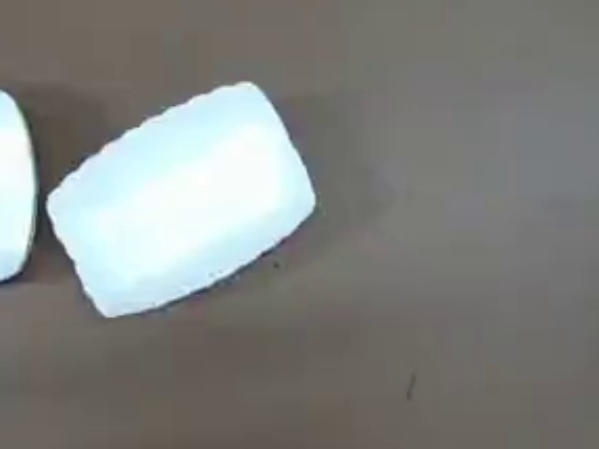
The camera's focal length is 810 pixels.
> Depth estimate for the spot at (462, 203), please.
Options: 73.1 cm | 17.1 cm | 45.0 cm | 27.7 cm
45.0 cm
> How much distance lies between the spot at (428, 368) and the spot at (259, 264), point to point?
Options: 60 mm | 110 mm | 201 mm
110 mm
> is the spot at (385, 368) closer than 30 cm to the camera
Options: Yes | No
No
